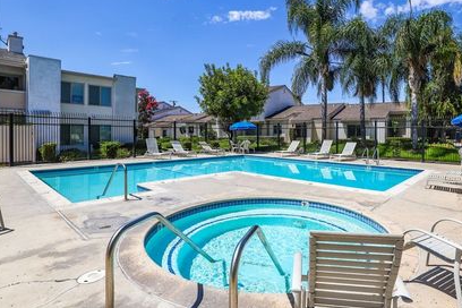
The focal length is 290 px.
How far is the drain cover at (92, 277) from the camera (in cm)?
342.8
